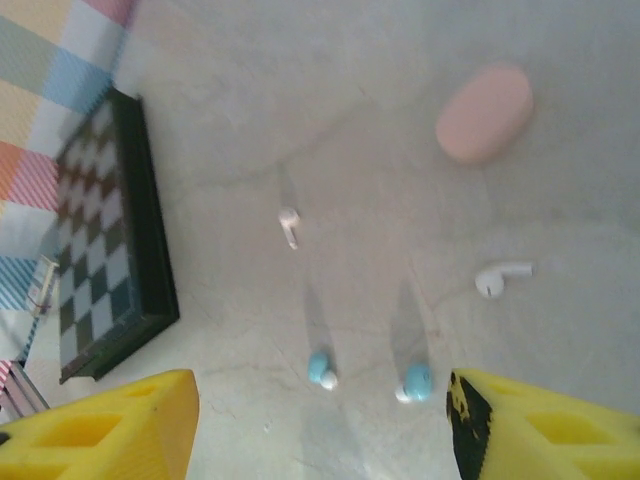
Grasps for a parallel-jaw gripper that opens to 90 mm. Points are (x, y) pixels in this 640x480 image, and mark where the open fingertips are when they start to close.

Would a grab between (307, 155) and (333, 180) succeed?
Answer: No

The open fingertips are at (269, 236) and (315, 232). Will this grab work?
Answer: No

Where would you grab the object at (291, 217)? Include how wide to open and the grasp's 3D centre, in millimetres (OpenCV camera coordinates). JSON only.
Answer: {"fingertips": [[279, 206], [302, 236]], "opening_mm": 42, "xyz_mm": [-21, -18, 339]}

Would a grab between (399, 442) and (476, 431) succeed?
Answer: No

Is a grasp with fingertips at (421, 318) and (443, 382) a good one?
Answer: No

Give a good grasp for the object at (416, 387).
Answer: [[400, 360], [428, 412]]

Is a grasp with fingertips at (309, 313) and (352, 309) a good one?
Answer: No

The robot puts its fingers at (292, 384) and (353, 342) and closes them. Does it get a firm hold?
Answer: Yes

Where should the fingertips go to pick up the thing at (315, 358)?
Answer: [[304, 370], [347, 371]]

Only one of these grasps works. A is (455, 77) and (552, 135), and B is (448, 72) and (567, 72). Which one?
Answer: A

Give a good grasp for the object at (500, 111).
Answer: [[437, 166], [534, 68]]

